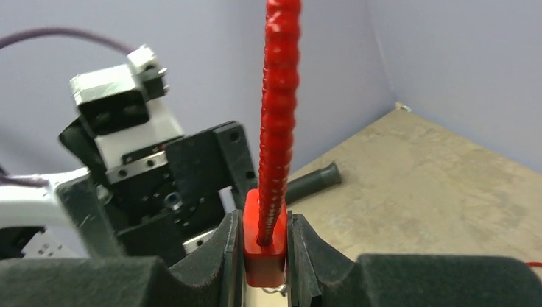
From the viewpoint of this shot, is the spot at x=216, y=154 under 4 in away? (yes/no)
No
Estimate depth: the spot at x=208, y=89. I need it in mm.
Around 757 mm.
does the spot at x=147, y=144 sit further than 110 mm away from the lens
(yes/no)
Yes
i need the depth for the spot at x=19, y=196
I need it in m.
The spot at x=19, y=196 sits about 0.373 m away.
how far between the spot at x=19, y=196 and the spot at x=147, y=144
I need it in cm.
Around 26.0 cm, point to point.
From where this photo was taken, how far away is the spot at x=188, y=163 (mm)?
232 mm or so.
